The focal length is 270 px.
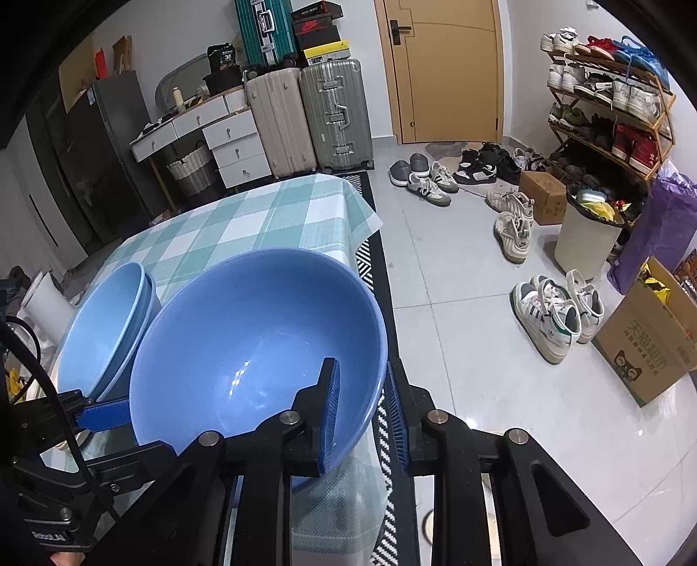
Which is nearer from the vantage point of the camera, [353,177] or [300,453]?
[300,453]

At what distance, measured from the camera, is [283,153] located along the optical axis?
1640mm

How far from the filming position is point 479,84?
164.1 cm

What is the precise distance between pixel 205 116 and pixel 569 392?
8.172 feet

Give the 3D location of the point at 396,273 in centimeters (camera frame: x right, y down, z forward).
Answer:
(13.6, -10.6, 107.0)

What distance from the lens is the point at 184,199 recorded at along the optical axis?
186.0cm

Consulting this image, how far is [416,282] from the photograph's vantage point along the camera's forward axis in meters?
1.025

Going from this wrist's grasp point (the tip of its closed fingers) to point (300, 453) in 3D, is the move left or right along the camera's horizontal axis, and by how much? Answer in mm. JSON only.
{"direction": "left", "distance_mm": 19}

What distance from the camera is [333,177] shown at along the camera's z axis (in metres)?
0.545

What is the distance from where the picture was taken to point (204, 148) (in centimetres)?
162.0

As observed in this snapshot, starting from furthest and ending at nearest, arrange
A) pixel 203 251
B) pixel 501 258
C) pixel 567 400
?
pixel 501 258, pixel 567 400, pixel 203 251

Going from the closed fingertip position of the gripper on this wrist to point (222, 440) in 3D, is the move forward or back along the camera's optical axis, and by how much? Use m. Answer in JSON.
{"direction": "back", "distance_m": 0.063}

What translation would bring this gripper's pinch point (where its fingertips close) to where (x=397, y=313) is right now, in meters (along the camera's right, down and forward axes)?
(0.124, 0.011, 0.814)

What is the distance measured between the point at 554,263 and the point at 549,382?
1.952ft

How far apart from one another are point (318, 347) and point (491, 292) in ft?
2.991

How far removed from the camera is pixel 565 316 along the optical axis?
63.1 centimetres

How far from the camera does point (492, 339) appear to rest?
0.816 metres

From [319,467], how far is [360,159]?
1.964 m

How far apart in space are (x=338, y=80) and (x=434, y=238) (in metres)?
1.206

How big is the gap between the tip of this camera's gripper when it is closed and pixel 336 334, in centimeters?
6.8

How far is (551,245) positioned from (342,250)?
1.196 metres

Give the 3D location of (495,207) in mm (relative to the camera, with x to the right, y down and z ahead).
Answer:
(726, -500, 1262)

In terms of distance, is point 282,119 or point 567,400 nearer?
point 567,400

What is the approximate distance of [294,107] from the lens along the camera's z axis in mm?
1382

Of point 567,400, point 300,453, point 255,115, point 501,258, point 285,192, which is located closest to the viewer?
point 300,453

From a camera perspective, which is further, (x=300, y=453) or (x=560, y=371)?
(x=560, y=371)

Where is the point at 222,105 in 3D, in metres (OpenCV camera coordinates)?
(-0.970, -1.344, 1.283)
